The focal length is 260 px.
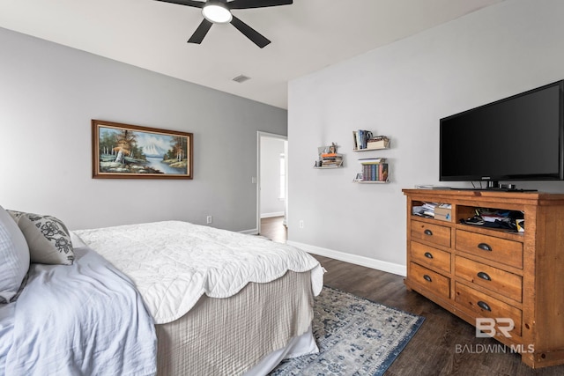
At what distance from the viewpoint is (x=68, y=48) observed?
10.5 ft

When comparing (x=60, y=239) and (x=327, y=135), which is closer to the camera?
(x=60, y=239)

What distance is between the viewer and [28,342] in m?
0.78

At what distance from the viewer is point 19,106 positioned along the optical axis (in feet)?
9.61

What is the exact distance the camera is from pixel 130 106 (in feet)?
12.1

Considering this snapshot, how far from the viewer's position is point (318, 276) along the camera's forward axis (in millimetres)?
1693

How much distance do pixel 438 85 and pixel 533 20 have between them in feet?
2.60

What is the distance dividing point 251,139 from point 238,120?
45 cm

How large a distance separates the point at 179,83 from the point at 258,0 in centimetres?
258

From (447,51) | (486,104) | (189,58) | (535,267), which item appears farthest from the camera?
(189,58)

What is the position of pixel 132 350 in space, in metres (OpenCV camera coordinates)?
(-0.53, 0.57, 0.93)

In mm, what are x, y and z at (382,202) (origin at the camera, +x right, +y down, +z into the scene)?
(1214, 180, 3180)

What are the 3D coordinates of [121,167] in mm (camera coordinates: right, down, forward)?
(-2212, -279, 3635)

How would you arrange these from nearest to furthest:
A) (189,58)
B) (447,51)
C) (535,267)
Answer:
(535,267), (447,51), (189,58)

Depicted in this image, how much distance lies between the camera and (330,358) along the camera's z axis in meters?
1.61

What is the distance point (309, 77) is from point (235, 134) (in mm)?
1733

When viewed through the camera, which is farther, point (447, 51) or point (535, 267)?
point (447, 51)

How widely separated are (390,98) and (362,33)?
2.58 ft

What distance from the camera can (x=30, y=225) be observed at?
129 cm

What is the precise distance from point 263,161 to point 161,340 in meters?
7.21

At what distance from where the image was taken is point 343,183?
11.8 feet

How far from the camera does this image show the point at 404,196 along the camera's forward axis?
2994 millimetres
